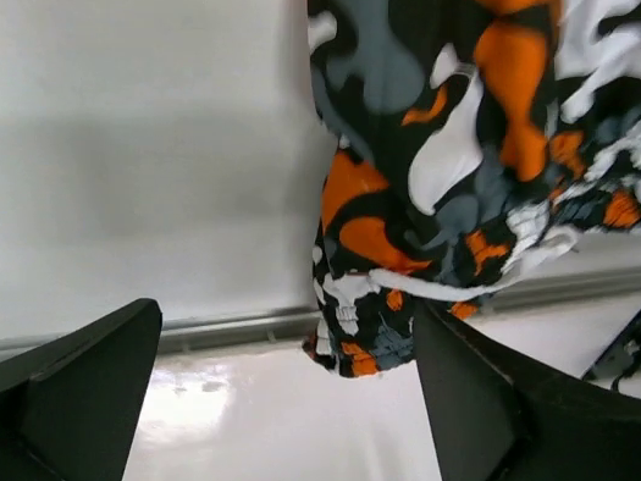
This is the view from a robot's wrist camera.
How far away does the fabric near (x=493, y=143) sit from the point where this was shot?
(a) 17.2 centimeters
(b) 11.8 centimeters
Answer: a
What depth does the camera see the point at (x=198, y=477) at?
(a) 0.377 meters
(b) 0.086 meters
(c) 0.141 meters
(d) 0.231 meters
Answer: a
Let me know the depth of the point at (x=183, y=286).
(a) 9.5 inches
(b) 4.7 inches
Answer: a
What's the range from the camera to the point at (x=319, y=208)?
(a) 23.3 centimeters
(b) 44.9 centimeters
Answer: a
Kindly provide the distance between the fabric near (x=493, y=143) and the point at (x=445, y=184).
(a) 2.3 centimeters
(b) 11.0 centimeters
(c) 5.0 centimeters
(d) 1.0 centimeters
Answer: a
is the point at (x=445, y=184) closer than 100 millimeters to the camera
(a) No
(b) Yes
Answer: a
